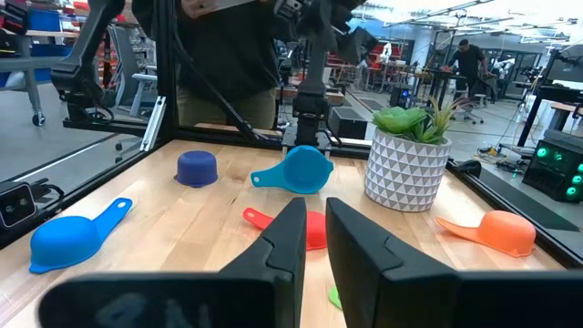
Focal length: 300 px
Input: What depth would a depth sensor at the camera report for the white patterned pot? Answer in centimetres.
Output: approx. 48.9 centimeters
Input: What does the white patterned pot measure across? Answer in centimetres.
Output: approx. 12.4 centimeters
